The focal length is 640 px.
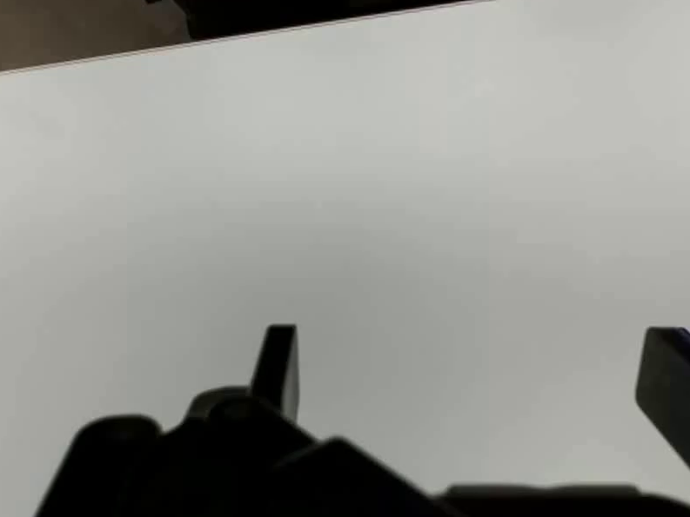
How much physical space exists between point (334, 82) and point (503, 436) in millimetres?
292

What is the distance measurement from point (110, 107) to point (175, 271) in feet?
0.381

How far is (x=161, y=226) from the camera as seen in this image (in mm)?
439

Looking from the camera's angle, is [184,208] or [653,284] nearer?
[184,208]

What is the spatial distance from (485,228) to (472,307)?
0.058 m

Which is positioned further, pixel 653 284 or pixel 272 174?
pixel 653 284

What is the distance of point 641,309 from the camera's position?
47.7 centimetres

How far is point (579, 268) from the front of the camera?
0.468 meters

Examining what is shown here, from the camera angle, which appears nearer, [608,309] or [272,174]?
[272,174]

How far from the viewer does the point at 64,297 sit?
0.443 m

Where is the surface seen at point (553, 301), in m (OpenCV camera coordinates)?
(0.155, 0.032, 0.471)

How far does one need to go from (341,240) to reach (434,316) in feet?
0.293

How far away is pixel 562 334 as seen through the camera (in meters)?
0.476

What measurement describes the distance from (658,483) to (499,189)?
27.5cm

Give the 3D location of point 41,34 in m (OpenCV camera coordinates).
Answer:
(-0.547, -0.404, 1.169)

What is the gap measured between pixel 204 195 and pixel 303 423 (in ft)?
0.599

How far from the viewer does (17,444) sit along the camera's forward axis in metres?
0.460

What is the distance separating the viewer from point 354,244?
45.2 cm

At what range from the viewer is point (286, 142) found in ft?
1.426

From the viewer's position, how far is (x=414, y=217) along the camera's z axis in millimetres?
451

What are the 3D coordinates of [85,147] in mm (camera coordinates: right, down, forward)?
(-171, -73, 425)
